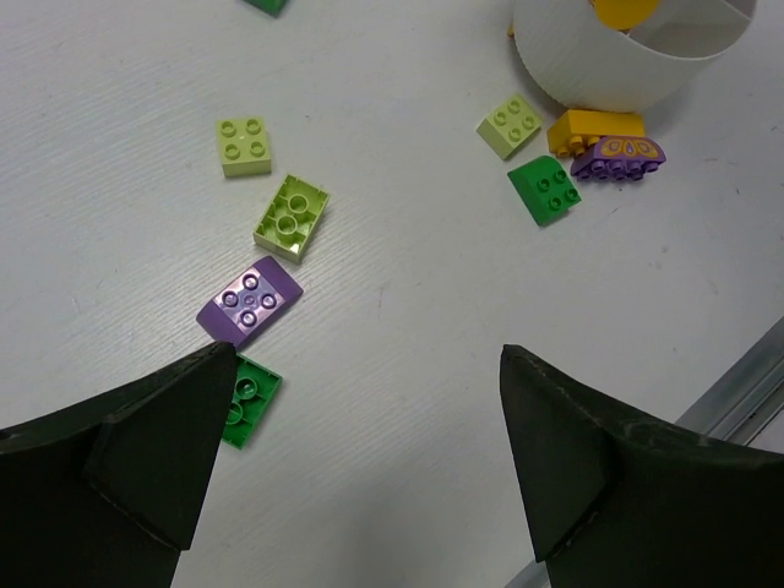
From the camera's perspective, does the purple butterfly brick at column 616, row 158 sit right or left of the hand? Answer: right
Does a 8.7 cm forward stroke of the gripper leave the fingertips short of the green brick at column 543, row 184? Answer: yep
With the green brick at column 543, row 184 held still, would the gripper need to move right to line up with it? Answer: yep
